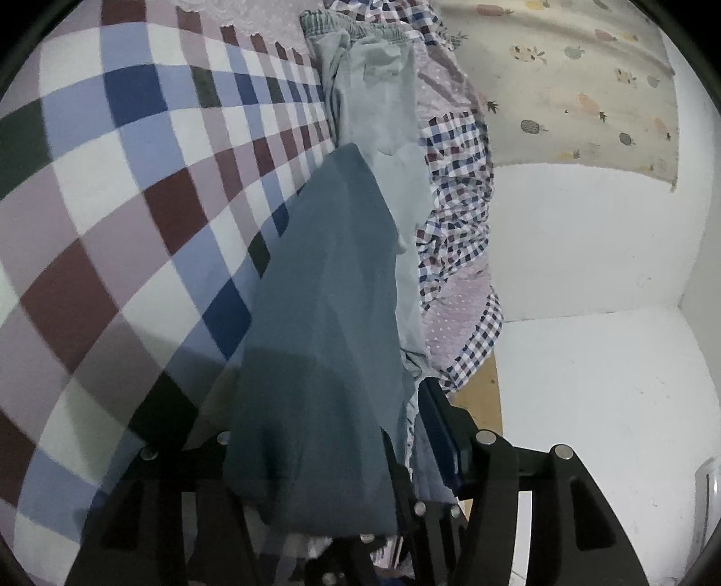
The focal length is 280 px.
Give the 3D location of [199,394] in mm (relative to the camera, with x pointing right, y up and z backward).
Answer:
(-58, -30, -89)

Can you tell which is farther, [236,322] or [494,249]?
[494,249]

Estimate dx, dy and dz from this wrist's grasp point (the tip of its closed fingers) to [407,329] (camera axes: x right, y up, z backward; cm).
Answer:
(11.0, 0.0, -45.3)

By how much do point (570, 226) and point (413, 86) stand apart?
1.213 m

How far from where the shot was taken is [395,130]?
0.435 metres

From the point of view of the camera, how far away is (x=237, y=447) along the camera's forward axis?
0.240ft

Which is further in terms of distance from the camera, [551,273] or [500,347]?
[500,347]

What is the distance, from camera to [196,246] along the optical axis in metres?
0.089

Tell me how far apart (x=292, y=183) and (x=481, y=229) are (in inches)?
35.25

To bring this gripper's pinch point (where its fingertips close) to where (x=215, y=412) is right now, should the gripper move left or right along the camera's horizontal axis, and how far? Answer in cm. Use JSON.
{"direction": "left", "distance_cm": 5.6}

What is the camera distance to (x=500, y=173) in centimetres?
101.6

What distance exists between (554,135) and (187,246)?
4.585 ft

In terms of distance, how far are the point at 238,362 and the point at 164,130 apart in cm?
10.0

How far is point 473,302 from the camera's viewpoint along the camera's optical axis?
3.191 ft

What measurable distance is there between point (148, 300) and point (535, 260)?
64.49 inches

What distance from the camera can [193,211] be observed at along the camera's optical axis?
8.7 cm

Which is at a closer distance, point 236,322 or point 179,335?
point 179,335

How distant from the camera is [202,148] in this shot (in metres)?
0.088

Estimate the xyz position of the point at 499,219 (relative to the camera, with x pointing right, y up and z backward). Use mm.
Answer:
(708, 460, -1179)

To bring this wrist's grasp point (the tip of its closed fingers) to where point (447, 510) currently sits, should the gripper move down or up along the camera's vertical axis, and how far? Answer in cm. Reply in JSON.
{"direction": "down", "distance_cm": 7.6}

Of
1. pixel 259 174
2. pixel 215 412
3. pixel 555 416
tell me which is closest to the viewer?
pixel 215 412

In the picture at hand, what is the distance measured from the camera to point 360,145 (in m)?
0.319

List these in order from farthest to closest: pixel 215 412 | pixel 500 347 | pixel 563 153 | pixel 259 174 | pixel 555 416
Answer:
pixel 500 347 > pixel 555 416 > pixel 563 153 > pixel 259 174 > pixel 215 412

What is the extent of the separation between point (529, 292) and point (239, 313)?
5.659 feet

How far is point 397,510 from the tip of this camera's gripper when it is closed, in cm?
6.6

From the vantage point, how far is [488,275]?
1063mm

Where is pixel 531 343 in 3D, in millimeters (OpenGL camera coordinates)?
(1090, -188, -1465)
